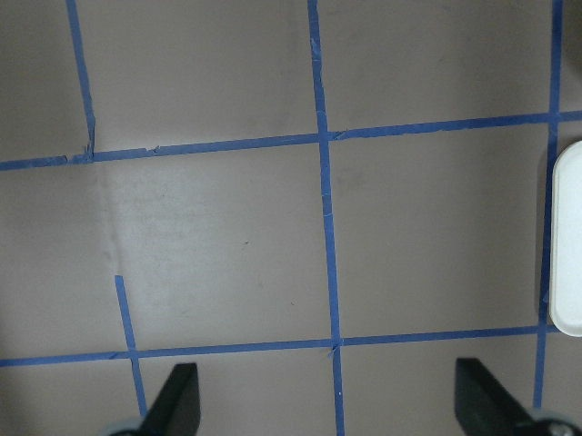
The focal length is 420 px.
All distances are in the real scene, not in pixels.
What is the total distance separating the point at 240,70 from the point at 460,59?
0.732ft

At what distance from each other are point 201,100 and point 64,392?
0.404 meters

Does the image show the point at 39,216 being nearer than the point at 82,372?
Yes

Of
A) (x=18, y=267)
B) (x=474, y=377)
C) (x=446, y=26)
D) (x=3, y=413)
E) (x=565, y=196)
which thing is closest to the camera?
(x=474, y=377)

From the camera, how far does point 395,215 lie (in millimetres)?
464

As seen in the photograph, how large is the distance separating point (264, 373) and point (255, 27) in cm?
39.2

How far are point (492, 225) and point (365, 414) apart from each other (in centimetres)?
27.5

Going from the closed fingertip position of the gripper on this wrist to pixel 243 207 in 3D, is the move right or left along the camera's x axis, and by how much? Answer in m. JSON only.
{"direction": "left", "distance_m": 0.067}

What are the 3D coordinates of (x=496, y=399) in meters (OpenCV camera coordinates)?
(0.056, 0.050, 0.116)

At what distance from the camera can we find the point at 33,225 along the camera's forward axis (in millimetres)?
480

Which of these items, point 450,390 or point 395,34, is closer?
point 395,34

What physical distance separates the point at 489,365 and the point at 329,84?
0.375 m

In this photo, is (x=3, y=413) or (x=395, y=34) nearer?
(x=395, y=34)

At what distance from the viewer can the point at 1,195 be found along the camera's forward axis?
0.473 m

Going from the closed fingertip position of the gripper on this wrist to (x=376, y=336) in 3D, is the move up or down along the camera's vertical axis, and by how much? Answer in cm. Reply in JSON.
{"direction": "down", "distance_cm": 8.2}

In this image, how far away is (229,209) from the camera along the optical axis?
0.469 metres

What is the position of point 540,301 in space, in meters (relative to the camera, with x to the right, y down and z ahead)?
(0.283, 0.095, 0.481)

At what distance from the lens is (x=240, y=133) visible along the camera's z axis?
1.475 ft

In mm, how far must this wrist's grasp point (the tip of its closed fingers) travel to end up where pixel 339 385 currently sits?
386

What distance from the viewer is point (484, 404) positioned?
0.123 m

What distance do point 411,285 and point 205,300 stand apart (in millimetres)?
238

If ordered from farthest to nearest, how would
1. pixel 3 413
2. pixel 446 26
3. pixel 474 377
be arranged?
pixel 3 413 → pixel 446 26 → pixel 474 377

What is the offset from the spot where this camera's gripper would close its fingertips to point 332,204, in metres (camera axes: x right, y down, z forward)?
(0.032, -0.072, 0.304)

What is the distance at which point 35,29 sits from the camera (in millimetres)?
432

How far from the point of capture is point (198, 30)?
1.402ft

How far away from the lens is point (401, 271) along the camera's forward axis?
0.478 metres

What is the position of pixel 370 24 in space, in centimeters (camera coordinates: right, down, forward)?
(7.7, -19.3, 42.1)
